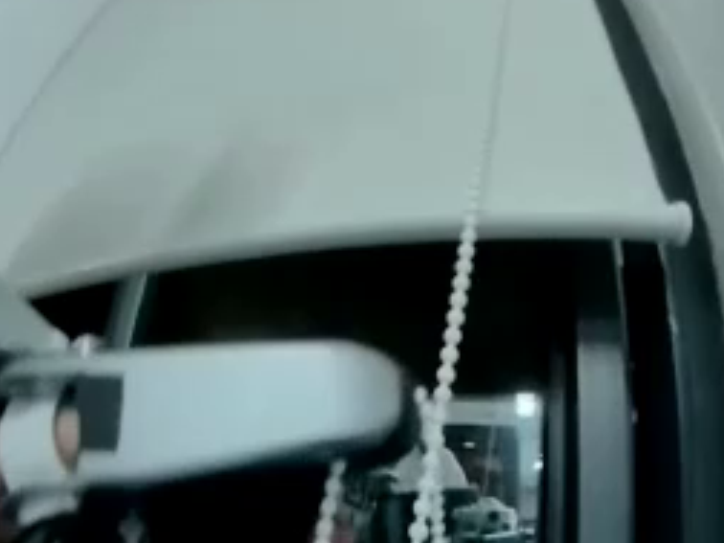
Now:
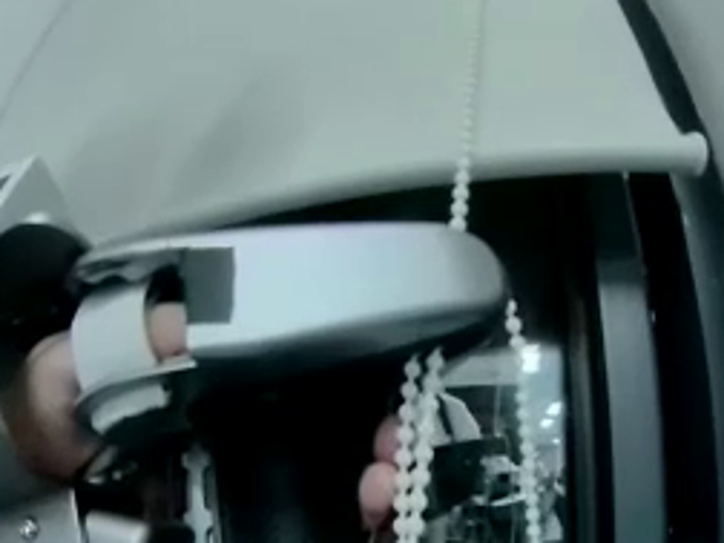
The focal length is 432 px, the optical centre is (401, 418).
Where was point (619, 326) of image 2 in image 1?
[595, 384]
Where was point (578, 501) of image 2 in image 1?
out of view
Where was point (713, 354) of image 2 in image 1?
[685, 423]
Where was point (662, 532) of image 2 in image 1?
out of view
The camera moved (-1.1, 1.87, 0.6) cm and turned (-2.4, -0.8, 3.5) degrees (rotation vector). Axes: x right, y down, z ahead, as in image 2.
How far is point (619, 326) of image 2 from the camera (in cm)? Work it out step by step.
Match in image 1: (595, 384)
Lens distortion: too large to triangulate
Estimated depth ≈ 25.4 cm
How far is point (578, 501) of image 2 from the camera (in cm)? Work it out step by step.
Match in image 1: out of view, so can't triangulate
Estimated depth ≈ 29.5 cm
